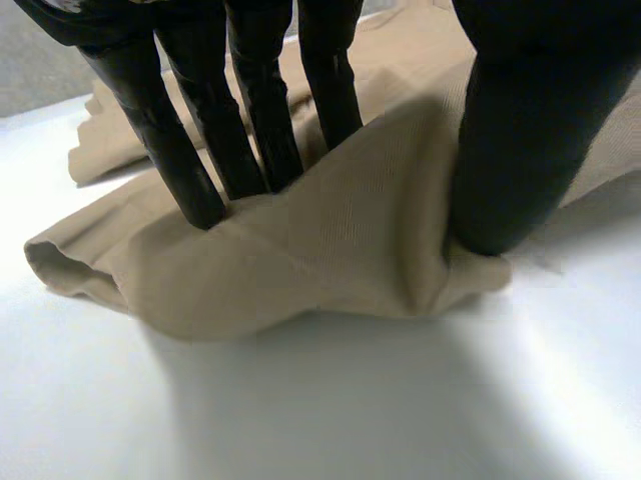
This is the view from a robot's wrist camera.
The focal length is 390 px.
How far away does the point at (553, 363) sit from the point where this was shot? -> 19.5 centimeters.
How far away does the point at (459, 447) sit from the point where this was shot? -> 17.7 centimeters.
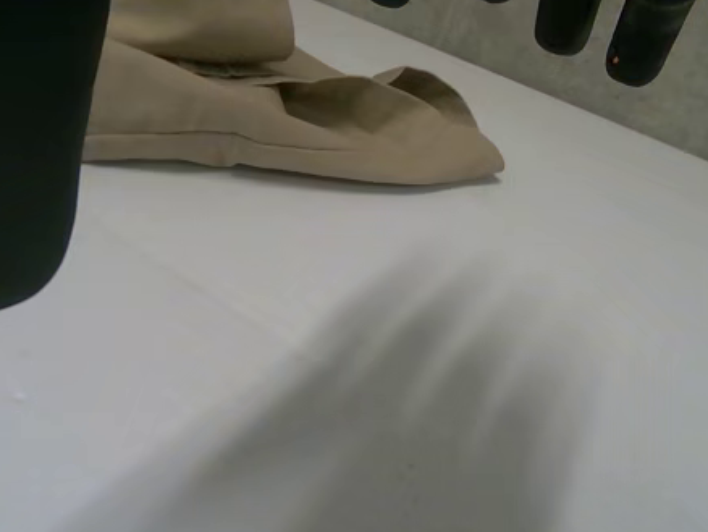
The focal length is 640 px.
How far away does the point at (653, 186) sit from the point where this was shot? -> 49.7 centimeters.
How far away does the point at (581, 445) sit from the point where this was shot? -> 22.8 centimeters.
